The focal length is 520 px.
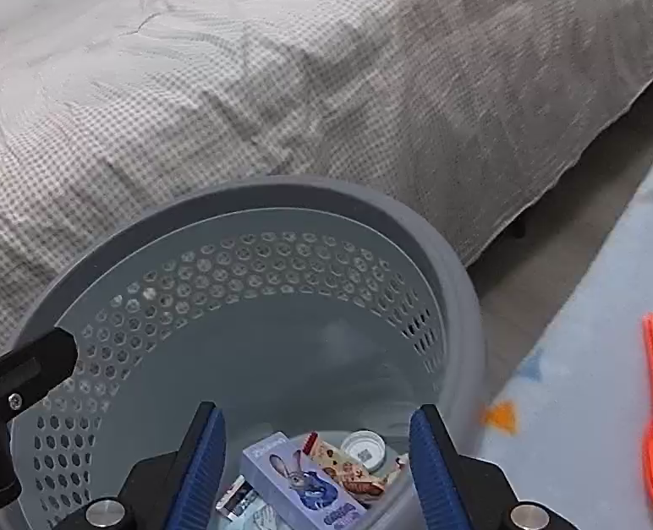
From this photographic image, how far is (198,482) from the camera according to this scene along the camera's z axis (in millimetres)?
94

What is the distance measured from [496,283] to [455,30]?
0.425m

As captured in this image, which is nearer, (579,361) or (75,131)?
(579,361)

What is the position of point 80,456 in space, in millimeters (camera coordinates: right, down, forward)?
(-157, 121, 288)

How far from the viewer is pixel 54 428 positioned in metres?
0.275

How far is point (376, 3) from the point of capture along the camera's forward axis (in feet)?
1.467

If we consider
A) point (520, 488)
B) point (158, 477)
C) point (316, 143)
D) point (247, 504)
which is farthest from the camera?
point (316, 143)

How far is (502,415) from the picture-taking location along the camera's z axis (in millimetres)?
198

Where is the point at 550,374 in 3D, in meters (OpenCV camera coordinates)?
(0.096, 0.046, 0.205)

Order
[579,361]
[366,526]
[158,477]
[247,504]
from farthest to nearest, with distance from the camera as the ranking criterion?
[247,504]
[579,361]
[366,526]
[158,477]

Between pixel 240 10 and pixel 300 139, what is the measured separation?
0.154m

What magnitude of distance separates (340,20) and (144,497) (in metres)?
0.440

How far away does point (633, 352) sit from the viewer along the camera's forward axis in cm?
20.0

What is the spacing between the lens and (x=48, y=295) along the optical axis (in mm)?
289

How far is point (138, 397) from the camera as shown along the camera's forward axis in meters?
0.351

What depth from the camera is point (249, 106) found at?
41.0cm

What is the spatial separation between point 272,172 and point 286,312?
0.133 metres

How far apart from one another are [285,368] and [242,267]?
9.8 centimetres

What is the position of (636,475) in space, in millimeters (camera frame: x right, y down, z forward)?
(121, 80, 163)

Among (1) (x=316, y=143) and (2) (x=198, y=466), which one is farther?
(1) (x=316, y=143)

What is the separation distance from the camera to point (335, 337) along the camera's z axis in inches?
14.65

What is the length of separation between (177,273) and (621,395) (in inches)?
11.07

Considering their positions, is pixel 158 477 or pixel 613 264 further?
pixel 613 264
